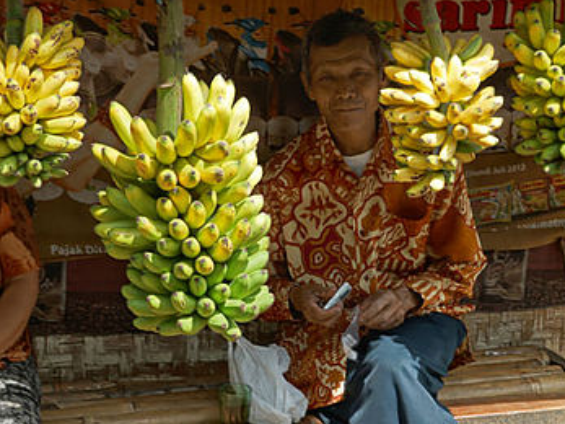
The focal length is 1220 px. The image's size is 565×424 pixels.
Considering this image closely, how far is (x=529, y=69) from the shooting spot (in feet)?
12.4

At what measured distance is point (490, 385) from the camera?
440cm

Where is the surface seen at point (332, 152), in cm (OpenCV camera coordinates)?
(17, -20, 416)

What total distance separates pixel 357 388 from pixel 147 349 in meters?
0.99

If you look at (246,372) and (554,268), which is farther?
(554,268)

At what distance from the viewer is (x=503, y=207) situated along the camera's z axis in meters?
4.74

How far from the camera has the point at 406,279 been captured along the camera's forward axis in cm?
415

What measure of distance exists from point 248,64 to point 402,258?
2.99ft

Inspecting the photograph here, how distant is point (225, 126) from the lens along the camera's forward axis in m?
3.40

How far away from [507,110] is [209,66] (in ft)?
3.80

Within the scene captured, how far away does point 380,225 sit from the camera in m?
4.16

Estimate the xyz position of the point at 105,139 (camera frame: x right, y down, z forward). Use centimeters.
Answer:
(-63, -26, 436)

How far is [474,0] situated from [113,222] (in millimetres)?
1823

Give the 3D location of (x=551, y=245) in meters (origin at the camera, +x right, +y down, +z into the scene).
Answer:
(1.06, 0.13, 4.82)

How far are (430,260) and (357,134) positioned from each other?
507 millimetres

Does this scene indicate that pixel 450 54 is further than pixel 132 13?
No

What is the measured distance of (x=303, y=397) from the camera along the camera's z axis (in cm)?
413

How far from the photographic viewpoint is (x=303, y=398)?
4125 mm

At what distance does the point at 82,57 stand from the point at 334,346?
1333mm

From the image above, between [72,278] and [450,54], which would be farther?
[72,278]

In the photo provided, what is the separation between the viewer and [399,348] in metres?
3.91
